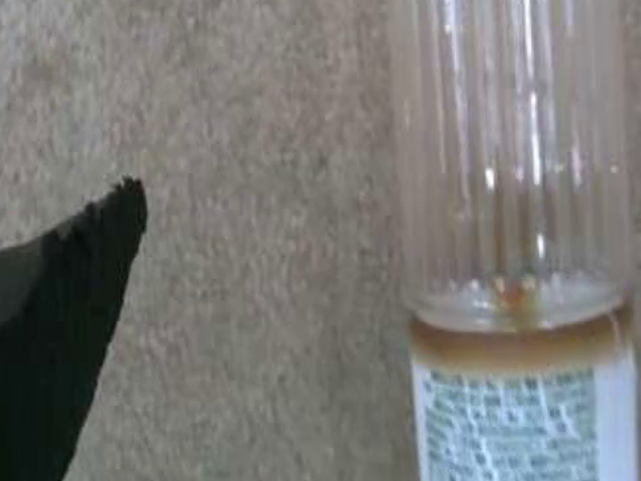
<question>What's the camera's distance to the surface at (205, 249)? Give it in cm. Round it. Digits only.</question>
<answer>20</answer>
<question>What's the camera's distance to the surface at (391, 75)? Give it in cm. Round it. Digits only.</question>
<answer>18</answer>
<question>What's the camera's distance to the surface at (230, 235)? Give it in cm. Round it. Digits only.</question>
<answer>20</answer>
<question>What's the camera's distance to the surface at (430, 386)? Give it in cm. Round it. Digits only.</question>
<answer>15</answer>
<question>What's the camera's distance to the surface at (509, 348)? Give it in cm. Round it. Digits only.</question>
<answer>14</answer>
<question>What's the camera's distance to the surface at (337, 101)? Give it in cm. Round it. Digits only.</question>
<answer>19</answer>
